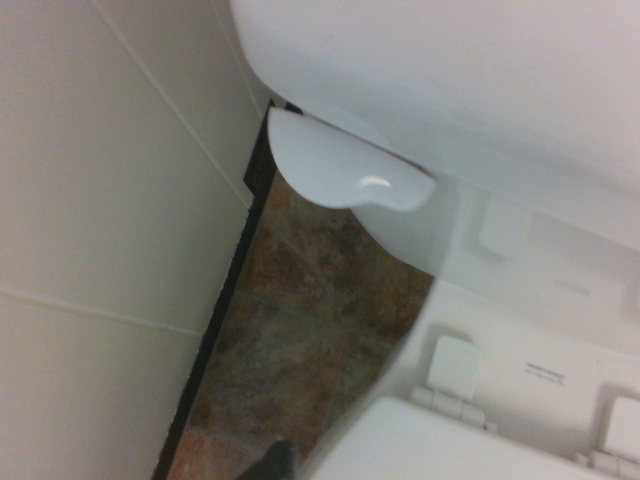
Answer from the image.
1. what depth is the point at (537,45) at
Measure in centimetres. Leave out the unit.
17.7
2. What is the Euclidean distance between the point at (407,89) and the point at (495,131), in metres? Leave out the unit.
0.031
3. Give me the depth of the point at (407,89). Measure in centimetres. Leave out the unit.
19.6
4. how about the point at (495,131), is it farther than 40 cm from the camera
No
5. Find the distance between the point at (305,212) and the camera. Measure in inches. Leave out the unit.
36.9
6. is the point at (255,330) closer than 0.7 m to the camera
No
